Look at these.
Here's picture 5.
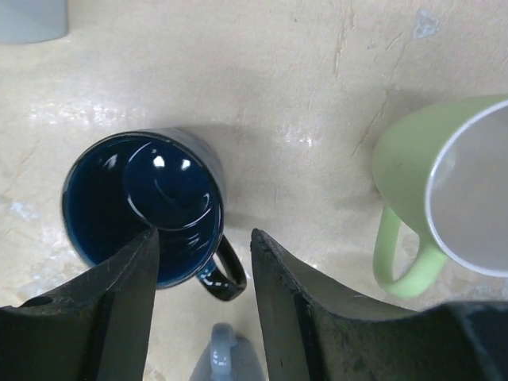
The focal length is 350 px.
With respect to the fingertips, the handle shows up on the right side of the frame.
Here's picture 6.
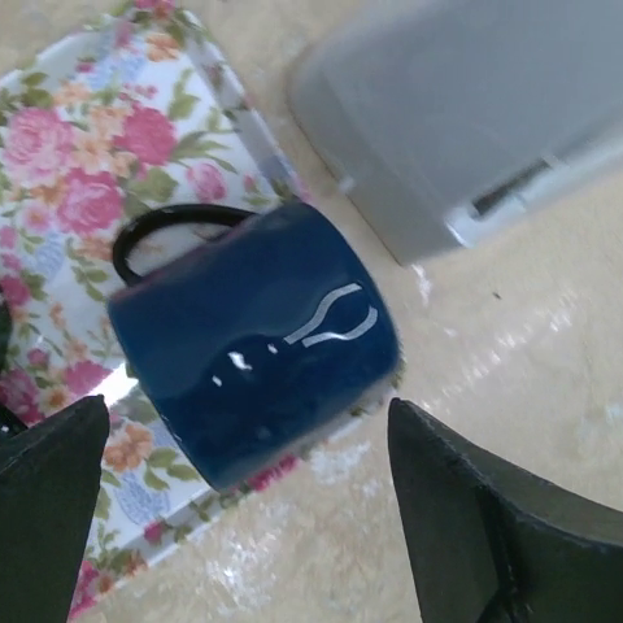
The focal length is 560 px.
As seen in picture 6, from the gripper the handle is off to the left.
